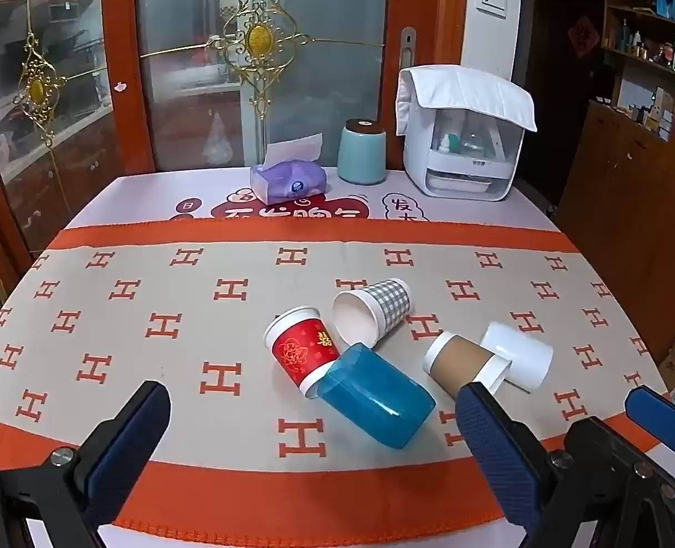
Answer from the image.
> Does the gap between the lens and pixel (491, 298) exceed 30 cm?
Yes
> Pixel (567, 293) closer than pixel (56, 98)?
Yes
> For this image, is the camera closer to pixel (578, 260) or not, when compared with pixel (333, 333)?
No
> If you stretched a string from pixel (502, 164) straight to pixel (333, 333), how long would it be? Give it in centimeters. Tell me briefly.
It comes to 56.7 cm.
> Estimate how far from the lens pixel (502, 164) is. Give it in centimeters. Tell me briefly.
About 68.4 cm.
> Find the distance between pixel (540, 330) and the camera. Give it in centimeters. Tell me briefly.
44.5 cm.
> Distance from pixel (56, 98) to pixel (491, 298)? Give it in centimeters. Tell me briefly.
Close to 117.5 cm.
